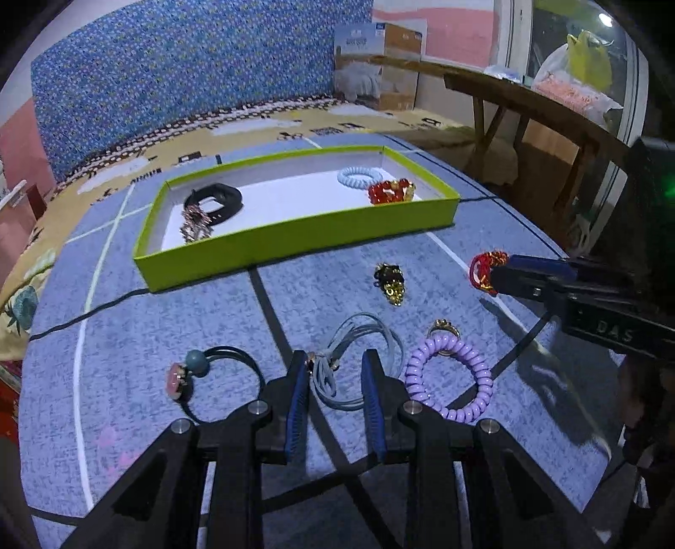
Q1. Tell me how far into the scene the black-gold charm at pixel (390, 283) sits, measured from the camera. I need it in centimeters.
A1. Approx. 17.1 centimeters.

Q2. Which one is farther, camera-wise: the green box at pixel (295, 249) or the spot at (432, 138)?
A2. The spot at (432, 138).

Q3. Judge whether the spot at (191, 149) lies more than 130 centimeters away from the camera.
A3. No.

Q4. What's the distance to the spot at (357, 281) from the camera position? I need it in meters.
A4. Approx. 0.178 meters.

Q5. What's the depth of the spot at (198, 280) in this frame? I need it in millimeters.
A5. Approx. 172 millimeters.

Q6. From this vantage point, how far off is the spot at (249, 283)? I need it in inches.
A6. Approx. 6.8 inches.

